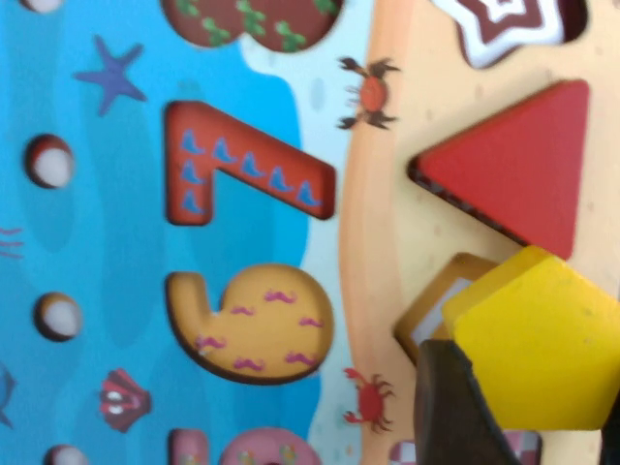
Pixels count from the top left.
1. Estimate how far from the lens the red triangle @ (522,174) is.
Approx. 12.0 centimetres.
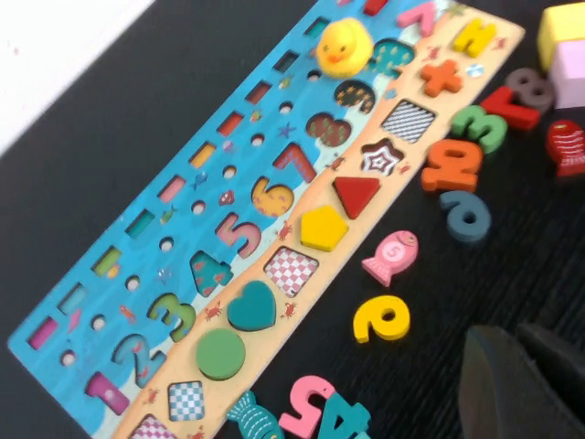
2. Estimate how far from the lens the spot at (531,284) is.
Approx. 36.7 centimetres.
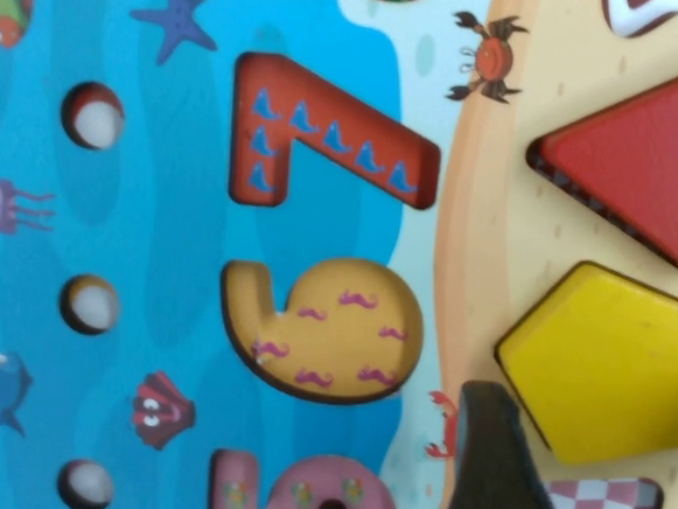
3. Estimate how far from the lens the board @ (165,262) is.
Approx. 13.5 centimetres.
